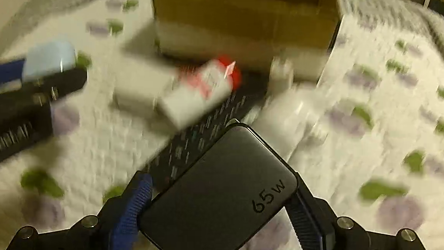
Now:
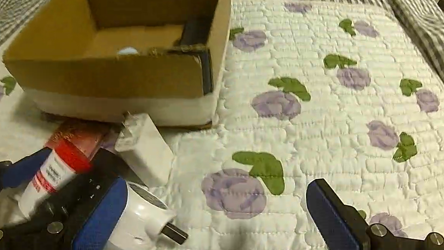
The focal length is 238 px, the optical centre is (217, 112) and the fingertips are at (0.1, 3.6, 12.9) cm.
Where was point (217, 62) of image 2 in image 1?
[335, 34]
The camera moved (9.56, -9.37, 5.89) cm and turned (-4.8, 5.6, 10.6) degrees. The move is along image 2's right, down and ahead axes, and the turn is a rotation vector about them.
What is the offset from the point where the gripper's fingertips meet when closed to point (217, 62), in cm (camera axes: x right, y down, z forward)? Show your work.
In image 1: (335, 34)
Lens distortion: too large to triangulate
Estimated depth ≈ 18.8 cm
Right of the camera = (x − centre x) × depth ÷ focal length = (217 − 217) × 18.8 ÷ 238 = 0.0 cm
Down from the camera = (y − centre y) × depth ÷ focal length = (62 − 112) × 18.8 ÷ 238 = -3.9 cm
Offset = (right, down, depth) − fingertips = (0.0, -3.9, 18.8) − (0.1, 3.6, 12.9) = (-0.1, -7.5, 5.9) cm
Is that point where the fingertips would close? no
